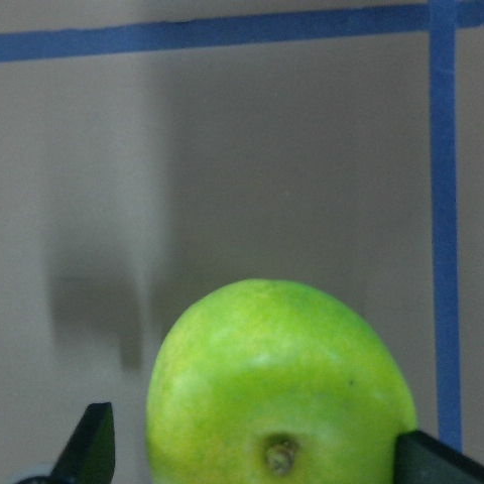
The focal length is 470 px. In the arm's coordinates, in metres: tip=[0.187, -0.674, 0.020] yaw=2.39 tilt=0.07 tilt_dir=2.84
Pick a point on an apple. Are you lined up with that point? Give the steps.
Apple: pixel (275, 387)
Where the gripper would land: (252, 411)
Error right in the image ≈ 0.002 m
Error up in the image ≈ 0.021 m
Image right, in the arm's axes = (cos(yaw), sin(yaw)) = (cos(2.39), sin(2.39)) = (-0.731, 0.683)
Image up, in the arm's axes = (-sin(yaw), cos(yaw)) = (-0.683, -0.731)
Move = error right * image right + error up * image up = 0.002 * (-0.731, 0.683) + 0.021 * (-0.683, -0.731) = (-0.016, -0.014) m
Target = tip + move = (0.187, -0.674) + (-0.016, -0.014) = (0.171, -0.688) m
Length of the move = sqrt((-0.016)^2 + (-0.014)^2) = 0.021 m
Lined up (within 0.02 m)? 0.021 >= 0.02, so no
